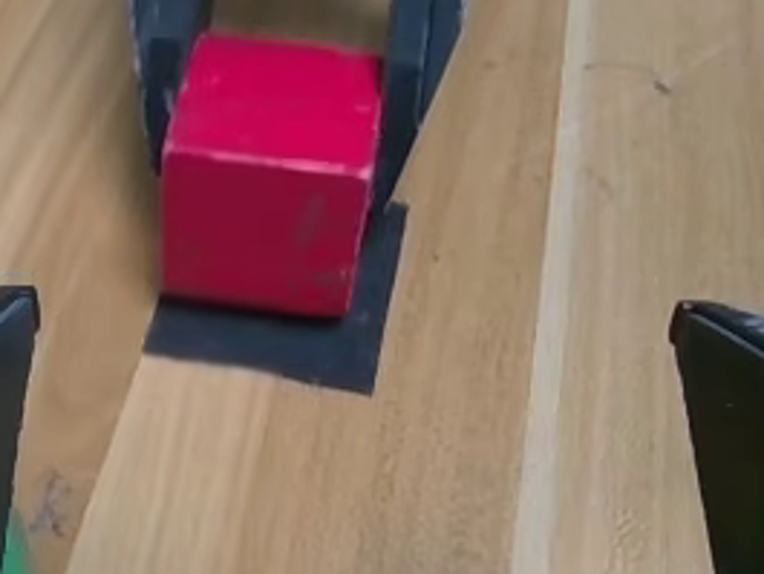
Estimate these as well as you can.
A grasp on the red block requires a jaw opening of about 4 cm.
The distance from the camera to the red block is 22 cm.
